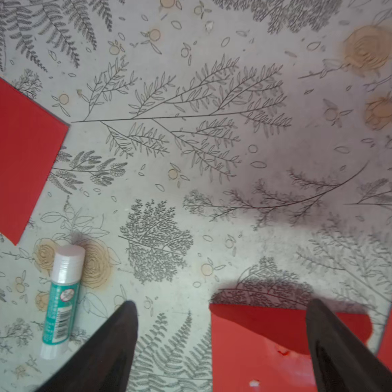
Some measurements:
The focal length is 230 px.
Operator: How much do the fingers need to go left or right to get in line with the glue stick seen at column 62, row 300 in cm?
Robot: left: 12.5 cm
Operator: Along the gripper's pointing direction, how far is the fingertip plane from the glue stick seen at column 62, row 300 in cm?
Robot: 5.7 cm
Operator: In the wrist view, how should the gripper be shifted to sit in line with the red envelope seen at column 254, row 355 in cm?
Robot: right: 2.3 cm, then down: 7.6 cm
